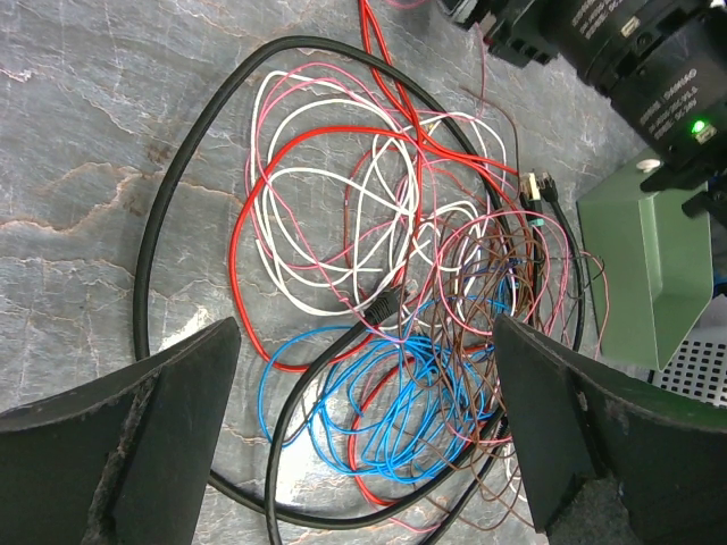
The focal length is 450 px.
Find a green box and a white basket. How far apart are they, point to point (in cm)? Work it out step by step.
Green box: at (652, 227), depth ~ 56.1 cm
White basket: at (695, 375), depth ~ 54.4 cm
Gap across the image ~ 18.9 cm
Depth gap = 56.1 - 54.4 = 1.7 cm
Straight-line distance = sqrt(gap across the image**2 + depth gap**2) = sqrt(18.9**2 + 1.7**2) = 19.0 cm
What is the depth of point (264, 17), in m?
0.231
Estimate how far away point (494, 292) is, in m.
0.348
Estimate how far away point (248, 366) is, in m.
0.241
